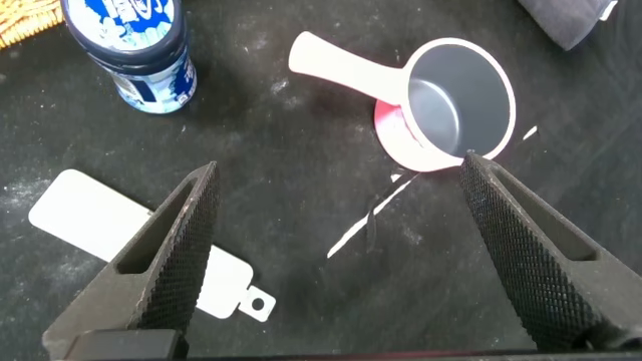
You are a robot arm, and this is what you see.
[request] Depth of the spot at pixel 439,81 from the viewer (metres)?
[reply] about 0.261 metres
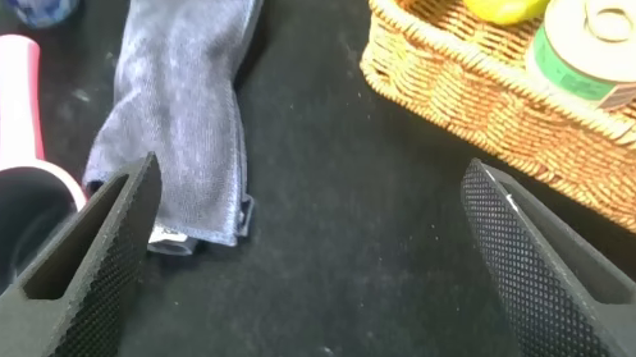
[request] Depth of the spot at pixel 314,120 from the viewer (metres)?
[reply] about 0.264 metres
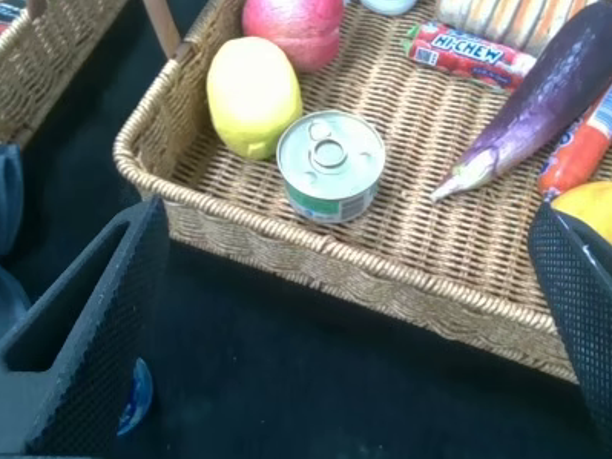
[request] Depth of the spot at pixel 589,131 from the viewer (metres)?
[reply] about 0.324 metres
